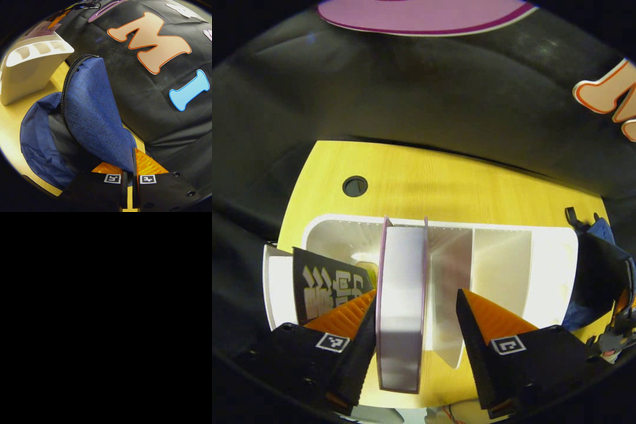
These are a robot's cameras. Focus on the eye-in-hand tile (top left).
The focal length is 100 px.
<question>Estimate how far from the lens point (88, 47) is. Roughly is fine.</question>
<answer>Estimated at 18 in.</answer>
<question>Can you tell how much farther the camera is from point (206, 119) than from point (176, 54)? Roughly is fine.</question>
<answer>Point (206, 119) sits 3 in further back.</answer>
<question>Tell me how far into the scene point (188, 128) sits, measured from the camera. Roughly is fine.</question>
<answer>About 18 in from the camera.</answer>
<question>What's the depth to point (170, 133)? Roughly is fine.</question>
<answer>Point (170, 133) sits about 21 in away.</answer>
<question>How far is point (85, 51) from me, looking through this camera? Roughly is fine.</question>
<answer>Roughly 19 in.</answer>
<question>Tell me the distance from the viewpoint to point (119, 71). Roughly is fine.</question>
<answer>About 19 in from the camera.</answer>
